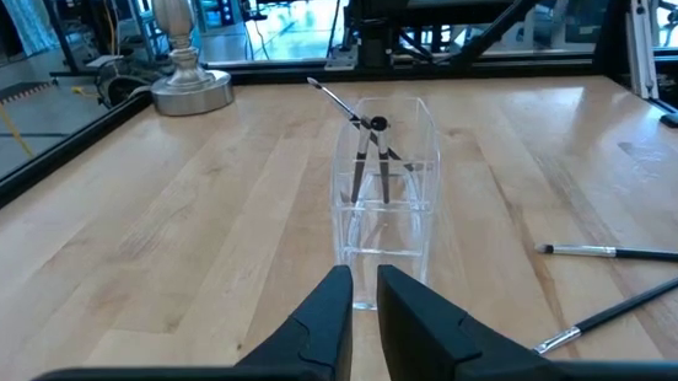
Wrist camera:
Input: Need the left-right offset of the silver ferrule seen at (571, 333) wrt the fingertips.
A: left by 133 millimetres B: right by 133 millimetres
Output: B
Input: Report the distance the silver ferrule seen at (571, 333) lies ahead of the fingertips along the gripper's heading.
A: 31 millimetres B: 91 millimetres C: 157 millimetres D: 53 millimetres
Output: B
Input: Should the arm shift up or down, in the image from its camera, to be aimed at the silver ferrule seen at (571, 333)?
A: down B: up
Output: A
